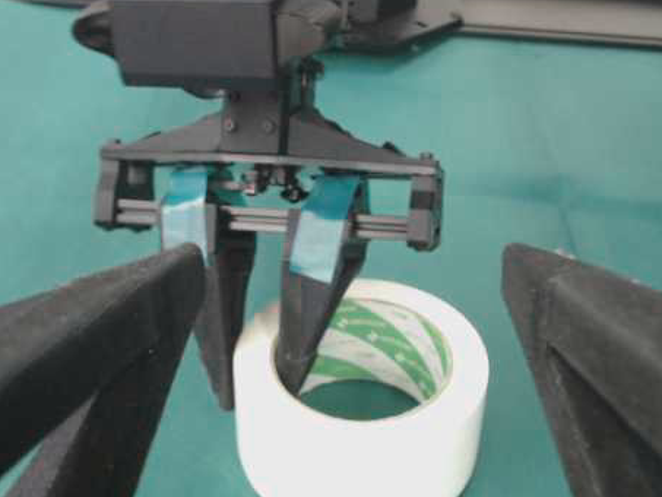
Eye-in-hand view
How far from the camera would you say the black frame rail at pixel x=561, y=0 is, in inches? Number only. 37.4
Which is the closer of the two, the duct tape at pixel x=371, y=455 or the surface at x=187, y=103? duct tape at pixel x=371, y=455
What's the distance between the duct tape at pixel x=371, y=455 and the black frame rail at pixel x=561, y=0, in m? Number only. 0.710
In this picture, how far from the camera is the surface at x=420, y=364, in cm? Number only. 44.0
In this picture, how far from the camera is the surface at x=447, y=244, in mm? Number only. 584
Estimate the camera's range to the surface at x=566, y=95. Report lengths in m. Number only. 0.758
